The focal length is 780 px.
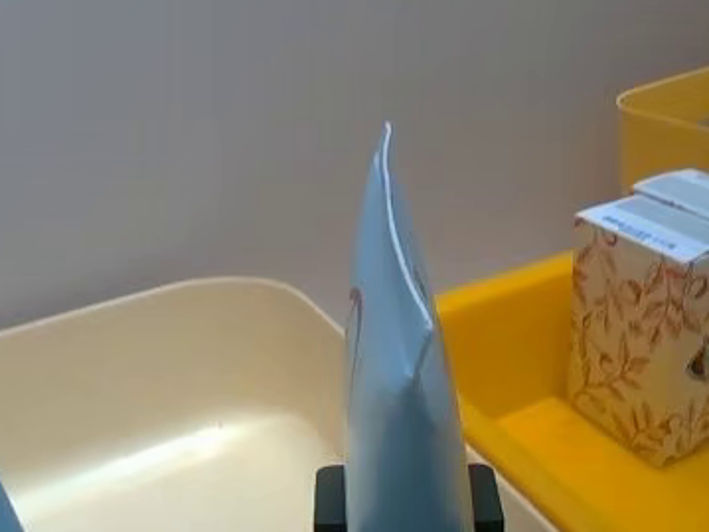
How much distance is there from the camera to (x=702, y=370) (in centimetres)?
30.5

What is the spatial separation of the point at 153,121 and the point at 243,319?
9.5cm

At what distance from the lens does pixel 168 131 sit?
35.1cm

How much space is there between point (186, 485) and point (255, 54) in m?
0.196

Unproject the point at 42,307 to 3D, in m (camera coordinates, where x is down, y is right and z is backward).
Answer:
(0.019, -0.139, -0.349)

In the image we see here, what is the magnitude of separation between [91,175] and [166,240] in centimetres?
4.5

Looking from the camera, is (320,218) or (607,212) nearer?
(607,212)

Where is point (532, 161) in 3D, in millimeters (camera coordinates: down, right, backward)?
(-60, 102, -452)

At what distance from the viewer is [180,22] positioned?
33.9 cm

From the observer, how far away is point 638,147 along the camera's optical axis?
1.335ft

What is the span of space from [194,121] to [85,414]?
14.1cm

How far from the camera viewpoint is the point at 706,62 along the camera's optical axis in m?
0.493

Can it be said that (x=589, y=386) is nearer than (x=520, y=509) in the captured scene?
No

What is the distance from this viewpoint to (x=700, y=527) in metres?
0.291

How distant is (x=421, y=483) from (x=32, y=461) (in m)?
0.265

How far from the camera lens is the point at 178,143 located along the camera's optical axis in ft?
1.164

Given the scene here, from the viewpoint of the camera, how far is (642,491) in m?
0.311

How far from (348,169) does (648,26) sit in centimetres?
20.6

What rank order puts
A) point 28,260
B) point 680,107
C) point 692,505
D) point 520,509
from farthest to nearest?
1. point 680,107
2. point 28,260
3. point 692,505
4. point 520,509

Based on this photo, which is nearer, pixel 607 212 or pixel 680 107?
pixel 607 212

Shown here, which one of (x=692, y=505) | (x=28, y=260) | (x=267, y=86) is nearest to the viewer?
(x=692, y=505)

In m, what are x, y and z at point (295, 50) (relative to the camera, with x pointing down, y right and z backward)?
(-0.097, -0.027, -0.366)

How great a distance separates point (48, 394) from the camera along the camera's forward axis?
1.131ft
